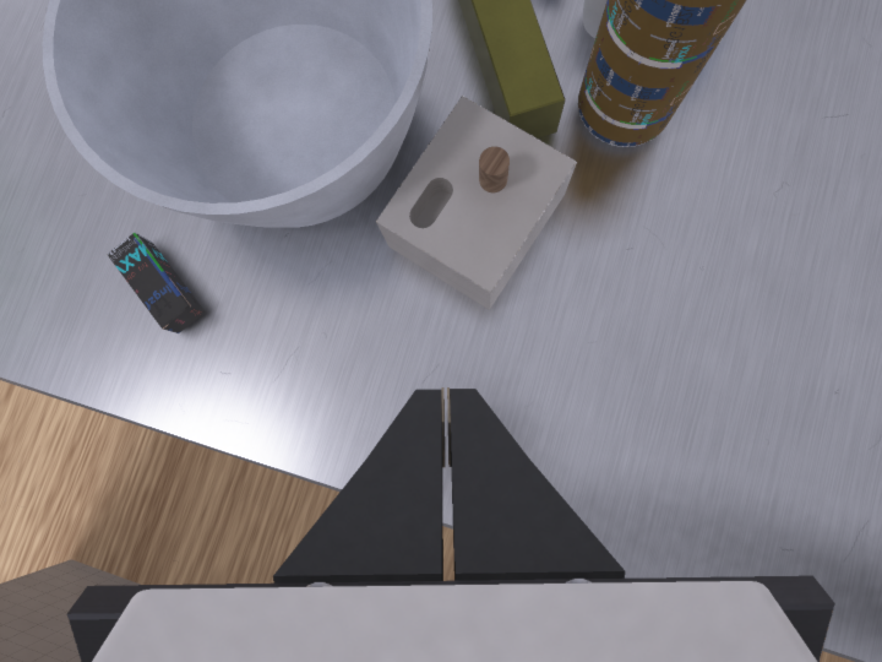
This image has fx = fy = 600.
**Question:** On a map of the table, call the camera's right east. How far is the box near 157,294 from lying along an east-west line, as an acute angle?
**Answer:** 51°

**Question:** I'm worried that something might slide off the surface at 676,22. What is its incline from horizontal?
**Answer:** 90°

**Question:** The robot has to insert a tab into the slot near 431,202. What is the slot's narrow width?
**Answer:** 13 mm

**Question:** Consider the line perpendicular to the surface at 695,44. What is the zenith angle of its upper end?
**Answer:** 90°

